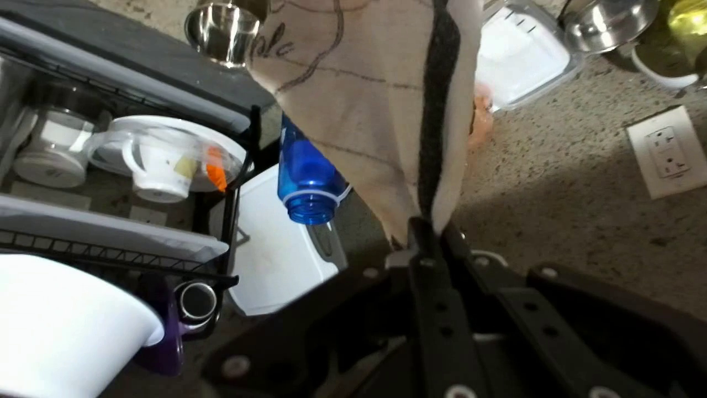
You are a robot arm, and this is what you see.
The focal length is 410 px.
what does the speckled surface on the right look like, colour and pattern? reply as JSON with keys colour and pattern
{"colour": "grey-brown", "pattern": "speckled"}

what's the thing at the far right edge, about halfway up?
a white electrical outlet

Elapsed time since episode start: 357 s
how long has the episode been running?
It's been running for 357 s.

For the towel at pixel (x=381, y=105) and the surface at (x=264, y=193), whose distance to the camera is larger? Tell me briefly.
The surface at (x=264, y=193) is deeper.

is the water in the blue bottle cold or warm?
Can't tell the temperature of anything in the bottle from a photo.

